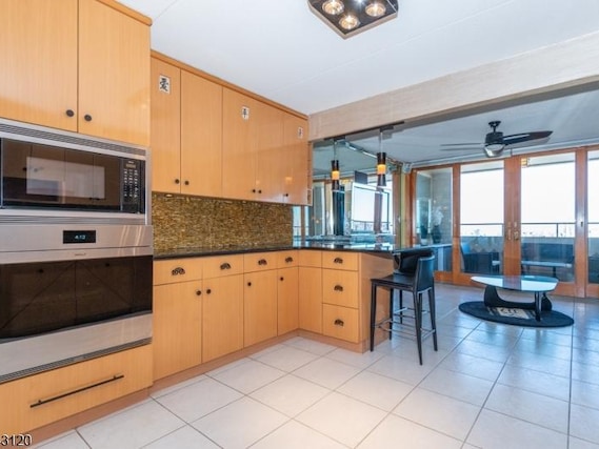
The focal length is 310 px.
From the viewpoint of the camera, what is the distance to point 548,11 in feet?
6.16

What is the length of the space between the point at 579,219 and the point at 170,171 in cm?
587

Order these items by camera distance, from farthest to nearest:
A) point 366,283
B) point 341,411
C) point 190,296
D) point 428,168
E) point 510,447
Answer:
point 428,168
point 366,283
point 190,296
point 341,411
point 510,447

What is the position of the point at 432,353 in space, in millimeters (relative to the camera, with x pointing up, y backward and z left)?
(-1172, -2762, -1204)

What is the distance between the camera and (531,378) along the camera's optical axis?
228 cm

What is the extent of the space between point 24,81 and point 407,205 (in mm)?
6101

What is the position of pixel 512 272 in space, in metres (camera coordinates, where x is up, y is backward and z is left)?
(-0.85, -5.28, -3.72)

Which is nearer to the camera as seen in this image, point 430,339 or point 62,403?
point 62,403

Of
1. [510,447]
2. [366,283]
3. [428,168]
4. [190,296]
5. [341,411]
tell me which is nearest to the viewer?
[510,447]

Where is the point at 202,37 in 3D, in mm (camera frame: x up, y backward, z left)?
(1343, -2257, 690)

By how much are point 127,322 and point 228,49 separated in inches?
81.2

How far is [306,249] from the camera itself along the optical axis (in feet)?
10.3

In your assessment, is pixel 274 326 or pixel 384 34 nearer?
pixel 384 34

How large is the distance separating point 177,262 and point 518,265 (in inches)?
219

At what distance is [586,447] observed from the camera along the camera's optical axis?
5.03 ft

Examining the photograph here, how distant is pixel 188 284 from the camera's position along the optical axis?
232 centimetres

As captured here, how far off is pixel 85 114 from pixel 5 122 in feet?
1.18

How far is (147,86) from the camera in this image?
2071mm

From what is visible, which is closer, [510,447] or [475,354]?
[510,447]

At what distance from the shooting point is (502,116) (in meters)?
3.73

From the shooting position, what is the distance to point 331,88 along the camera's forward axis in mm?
3074

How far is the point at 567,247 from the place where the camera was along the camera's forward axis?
488 cm

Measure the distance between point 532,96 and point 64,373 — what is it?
3722mm
